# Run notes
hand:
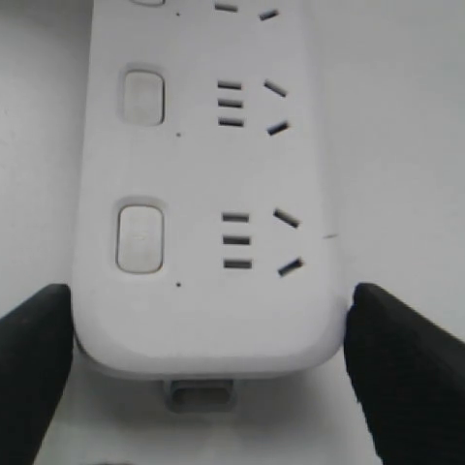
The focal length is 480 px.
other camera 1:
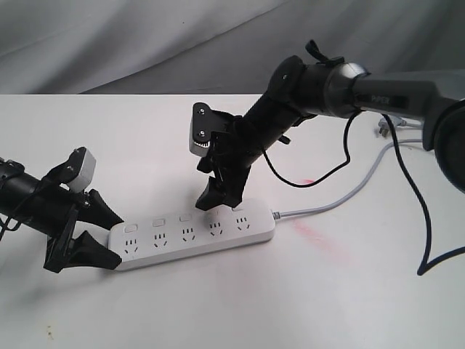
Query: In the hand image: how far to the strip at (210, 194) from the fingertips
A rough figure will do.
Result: Approximately 4 cm.
